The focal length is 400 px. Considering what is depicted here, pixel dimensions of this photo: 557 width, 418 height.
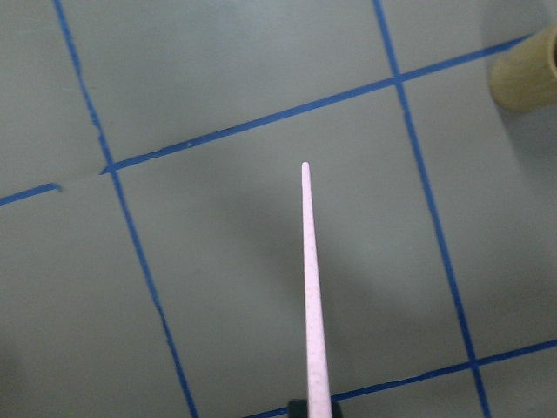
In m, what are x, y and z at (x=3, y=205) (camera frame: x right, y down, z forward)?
(-0.386, -0.002, 0.562)

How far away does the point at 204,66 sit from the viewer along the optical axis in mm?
530

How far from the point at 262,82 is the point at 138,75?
0.541 feet

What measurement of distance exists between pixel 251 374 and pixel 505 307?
14.34 inches

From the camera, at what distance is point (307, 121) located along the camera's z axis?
533 mm

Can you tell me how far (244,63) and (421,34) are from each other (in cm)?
23.2

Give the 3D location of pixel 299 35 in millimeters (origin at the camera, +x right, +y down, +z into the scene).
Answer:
(26, -223, 522)

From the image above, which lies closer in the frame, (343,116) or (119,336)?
(343,116)

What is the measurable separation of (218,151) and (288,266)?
0.184 meters

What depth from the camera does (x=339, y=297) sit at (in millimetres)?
557

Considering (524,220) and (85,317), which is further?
(85,317)

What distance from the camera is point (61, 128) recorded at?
0.547m

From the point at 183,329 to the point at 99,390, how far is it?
158mm

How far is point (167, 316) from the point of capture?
569 millimetres

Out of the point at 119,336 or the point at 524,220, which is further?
the point at 119,336

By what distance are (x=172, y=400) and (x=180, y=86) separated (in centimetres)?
44.3

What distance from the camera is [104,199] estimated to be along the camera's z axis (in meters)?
0.555

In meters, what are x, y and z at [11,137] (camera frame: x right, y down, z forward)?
(-0.368, -0.097, 0.551)

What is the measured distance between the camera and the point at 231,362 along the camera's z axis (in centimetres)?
57.3

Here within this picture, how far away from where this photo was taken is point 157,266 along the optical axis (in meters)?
0.562

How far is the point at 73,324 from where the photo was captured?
576mm
